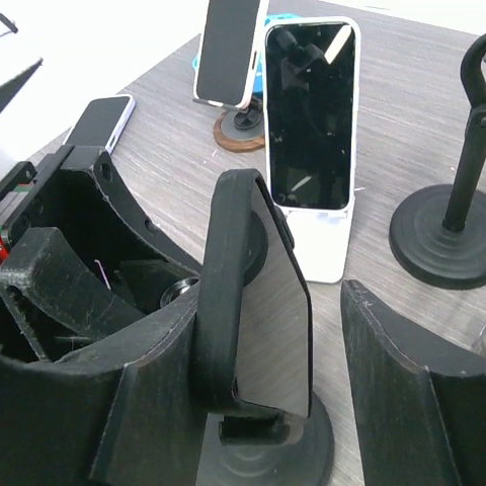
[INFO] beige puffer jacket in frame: Nope.
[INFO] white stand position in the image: (x=321, y=246)
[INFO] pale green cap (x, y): No pale green cap in this image.
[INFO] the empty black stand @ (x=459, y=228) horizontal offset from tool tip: Right by 15 cm.
